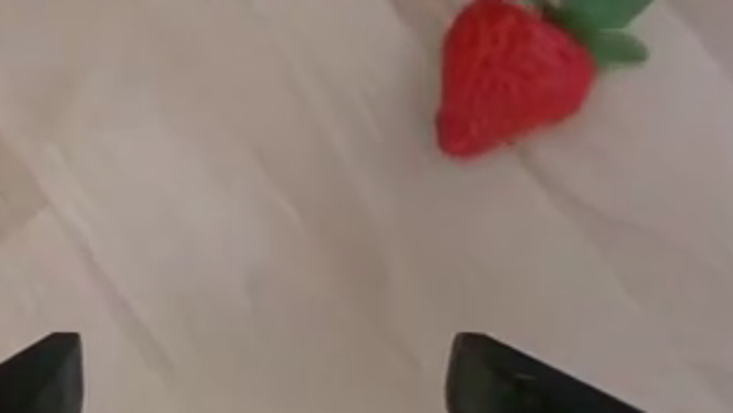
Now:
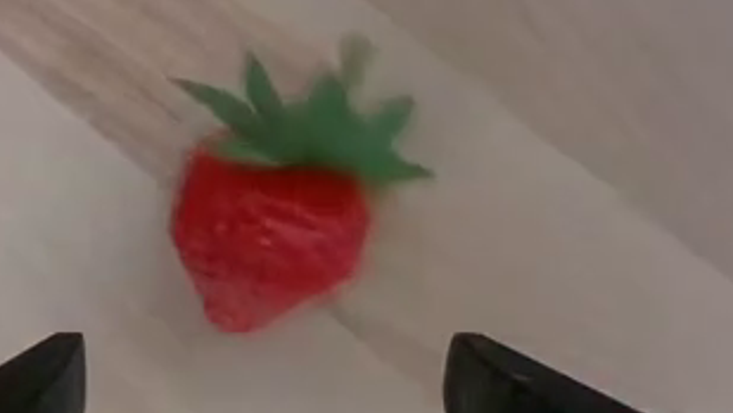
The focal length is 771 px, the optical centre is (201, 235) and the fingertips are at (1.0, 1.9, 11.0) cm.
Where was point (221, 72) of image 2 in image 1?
out of view
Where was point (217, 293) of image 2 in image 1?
[466, 104]
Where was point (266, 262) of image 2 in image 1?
[511, 85]
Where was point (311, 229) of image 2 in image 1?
[554, 66]
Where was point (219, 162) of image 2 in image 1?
out of view
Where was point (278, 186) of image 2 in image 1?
[542, 26]
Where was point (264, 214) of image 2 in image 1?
[521, 45]
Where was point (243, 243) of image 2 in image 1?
[497, 64]
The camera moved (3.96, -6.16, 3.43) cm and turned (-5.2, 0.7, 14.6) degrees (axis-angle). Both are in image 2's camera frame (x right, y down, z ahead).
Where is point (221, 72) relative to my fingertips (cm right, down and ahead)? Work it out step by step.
Match in image 1: out of view, so can't triangulate
Depth by eye ~ 13.2 cm
Right of the camera = (x - centre x) * depth / focal length = (221 - 201) * 13.2 / 771 = 0.3 cm
Down from the camera = (y - centre y) * depth / focal length = (72 - 235) * 13.2 / 771 = -2.8 cm
From the fingertips = (right, down, depth) - fingertips = (0.3, -2.8, 13.2) - (1.0, 1.9, 11.0) = (-0.7, -4.7, 2.2) cm
Between the fingers? no
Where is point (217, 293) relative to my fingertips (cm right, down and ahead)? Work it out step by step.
Match in image 1: (466, 104)
Lens distortion: small
Corrected for the turn = (466, 104) rotated by (5.2, -0.7, -14.6) degrees = (410, -31)
Parallax in y = -31 - 293 = -324 px
Pixels from centre = -31 - 235 = -266 px
Depth = (focal length * move down - pixels from centre * move ahead) / parallax = (771 * (-6.16) - (-266) * 3.43) / (-324) = (-4749.36 - (-912.38)) / (-324) = -3836.98 / (-324) = 11.8 cm
Right of the camera = (x - centre x) * depth / focal length = (217 - 201) * 11.8 / 771 = 0.2 cm
Down from the camera = (y - centre y) * depth / focal length = (293 - 235) * 11.8 / 771 = 0.9 cm
From the fingertips = (right, down, depth) - fingertips = (0.2, 0.9, 11.8) - (1.0, 1.9, 11.0) = (-0.8, -1.0, 0.8) cm
Between the fingers? maybe
